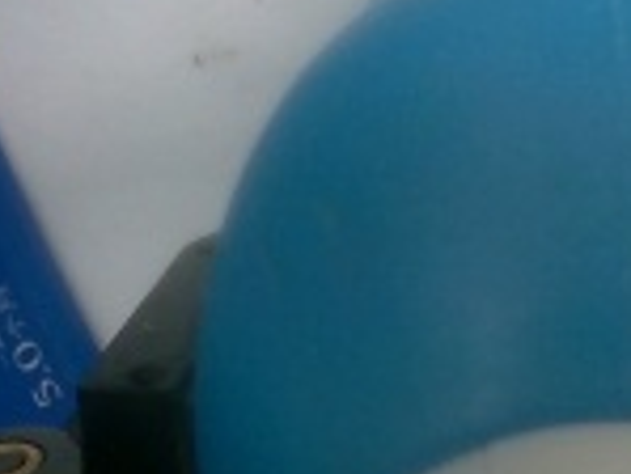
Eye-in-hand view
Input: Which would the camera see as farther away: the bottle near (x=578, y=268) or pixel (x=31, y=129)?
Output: pixel (x=31, y=129)
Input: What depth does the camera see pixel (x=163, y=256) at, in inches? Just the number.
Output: 9
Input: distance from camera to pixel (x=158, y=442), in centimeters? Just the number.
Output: 8
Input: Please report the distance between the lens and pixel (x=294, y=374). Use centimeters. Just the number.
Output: 7
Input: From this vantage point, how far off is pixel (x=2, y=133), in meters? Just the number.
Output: 0.23
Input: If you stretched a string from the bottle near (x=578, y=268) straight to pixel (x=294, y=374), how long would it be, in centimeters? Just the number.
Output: 2
